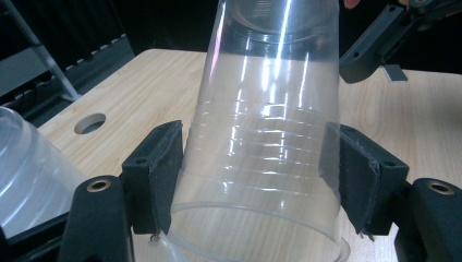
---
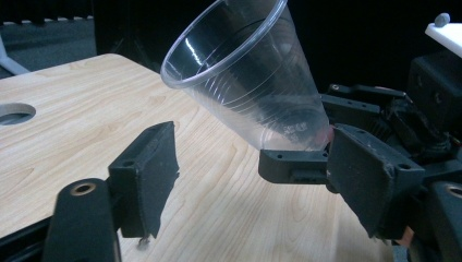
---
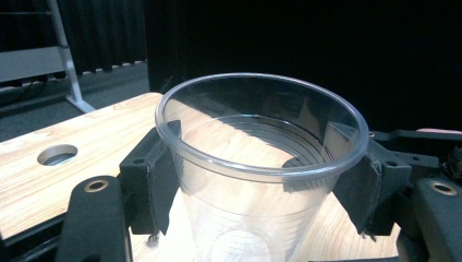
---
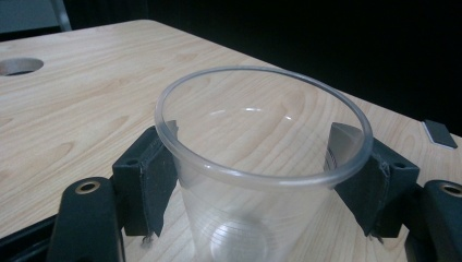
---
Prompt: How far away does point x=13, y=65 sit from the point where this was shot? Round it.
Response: 29cm

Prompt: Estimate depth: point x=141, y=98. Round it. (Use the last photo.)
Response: 25cm

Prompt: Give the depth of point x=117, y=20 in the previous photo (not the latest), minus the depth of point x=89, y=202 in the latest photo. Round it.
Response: 206cm

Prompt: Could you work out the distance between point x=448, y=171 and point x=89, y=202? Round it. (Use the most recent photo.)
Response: 28cm

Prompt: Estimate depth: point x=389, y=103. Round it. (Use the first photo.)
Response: 32cm

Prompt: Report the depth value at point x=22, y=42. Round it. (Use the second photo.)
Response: 161cm

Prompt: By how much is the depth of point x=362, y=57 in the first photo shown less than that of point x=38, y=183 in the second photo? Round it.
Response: 12cm

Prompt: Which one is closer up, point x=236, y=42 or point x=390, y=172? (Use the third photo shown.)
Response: point x=390, y=172

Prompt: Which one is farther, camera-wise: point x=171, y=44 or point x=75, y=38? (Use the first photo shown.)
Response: point x=75, y=38

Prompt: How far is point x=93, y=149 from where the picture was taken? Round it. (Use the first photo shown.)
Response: 33cm

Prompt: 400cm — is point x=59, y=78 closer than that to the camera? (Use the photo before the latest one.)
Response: yes

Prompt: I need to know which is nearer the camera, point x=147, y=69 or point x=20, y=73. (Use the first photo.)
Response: point x=147, y=69

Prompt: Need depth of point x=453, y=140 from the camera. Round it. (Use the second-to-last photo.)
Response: 14cm

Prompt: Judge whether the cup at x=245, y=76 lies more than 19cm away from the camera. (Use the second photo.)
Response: no

